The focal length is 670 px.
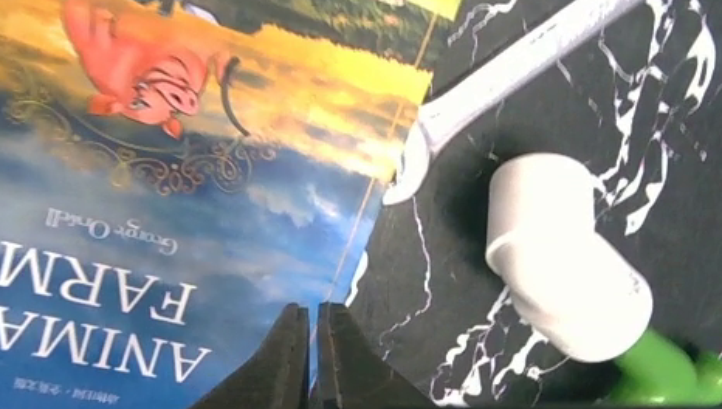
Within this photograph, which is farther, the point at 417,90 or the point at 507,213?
the point at 507,213

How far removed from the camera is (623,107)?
9.86 inches

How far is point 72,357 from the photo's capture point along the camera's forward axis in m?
0.187

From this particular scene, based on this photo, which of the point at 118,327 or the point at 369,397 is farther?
the point at 118,327

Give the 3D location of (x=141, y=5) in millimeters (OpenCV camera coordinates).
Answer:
(-55, -49, 166)

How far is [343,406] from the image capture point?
0.276 ft

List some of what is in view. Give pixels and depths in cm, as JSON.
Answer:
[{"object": "wrench", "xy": [580, 8], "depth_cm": 22.9}, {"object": "white-and-green pipe fitting", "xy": [572, 264], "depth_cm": 21.6}]

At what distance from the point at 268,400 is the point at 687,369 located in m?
0.229

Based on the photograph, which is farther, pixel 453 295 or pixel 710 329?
pixel 710 329

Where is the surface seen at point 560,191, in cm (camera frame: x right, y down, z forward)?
(6.3, -0.4, 21.9)

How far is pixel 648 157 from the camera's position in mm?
260

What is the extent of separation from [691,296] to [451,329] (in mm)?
108

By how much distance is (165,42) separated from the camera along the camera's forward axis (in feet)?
0.558

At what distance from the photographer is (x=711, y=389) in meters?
0.277

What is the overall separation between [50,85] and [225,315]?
80 millimetres

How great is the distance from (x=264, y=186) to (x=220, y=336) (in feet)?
0.158

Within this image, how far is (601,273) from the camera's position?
0.217 meters

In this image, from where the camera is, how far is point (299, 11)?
178mm
